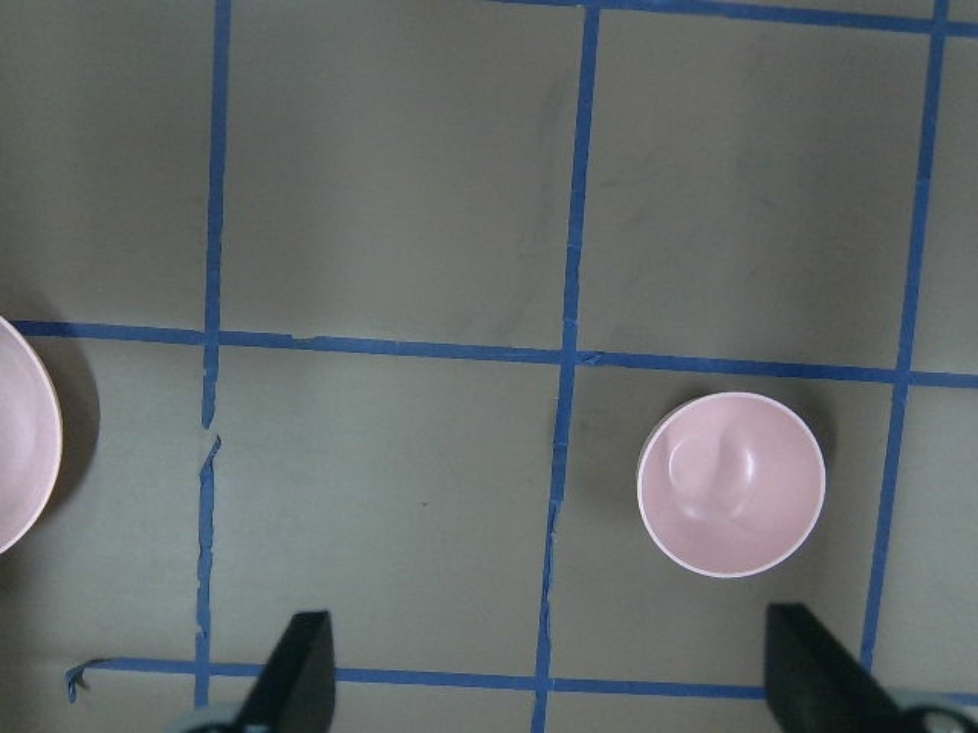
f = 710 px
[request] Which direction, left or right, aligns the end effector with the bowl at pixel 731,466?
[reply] right
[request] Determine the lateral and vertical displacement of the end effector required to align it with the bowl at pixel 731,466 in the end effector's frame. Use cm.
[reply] 15.3 to the right, then 4.6 down
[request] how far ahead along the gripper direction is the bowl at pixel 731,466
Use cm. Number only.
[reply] 33.7
